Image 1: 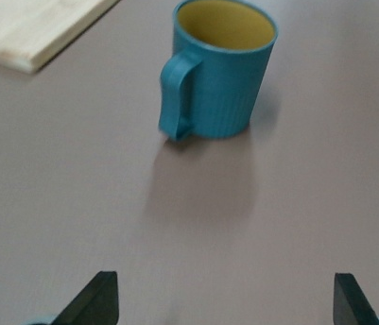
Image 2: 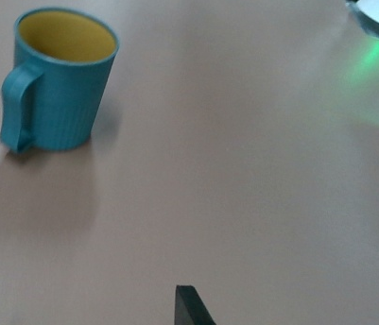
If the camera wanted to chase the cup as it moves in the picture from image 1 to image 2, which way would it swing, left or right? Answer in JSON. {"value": "left"}
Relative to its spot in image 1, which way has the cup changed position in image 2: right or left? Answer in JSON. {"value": "left"}
